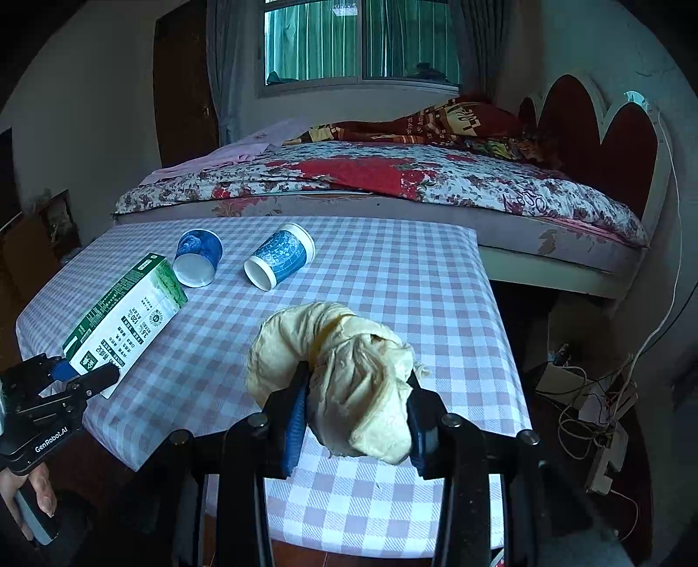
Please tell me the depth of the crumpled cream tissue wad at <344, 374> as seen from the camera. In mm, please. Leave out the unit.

91

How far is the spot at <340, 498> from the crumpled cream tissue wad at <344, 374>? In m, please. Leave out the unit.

0.129

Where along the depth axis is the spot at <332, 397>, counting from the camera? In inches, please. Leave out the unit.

3.5

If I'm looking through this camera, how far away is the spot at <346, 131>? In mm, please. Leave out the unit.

1165

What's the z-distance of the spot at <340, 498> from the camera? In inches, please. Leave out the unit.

6.0

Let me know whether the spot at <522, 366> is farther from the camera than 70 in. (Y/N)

N

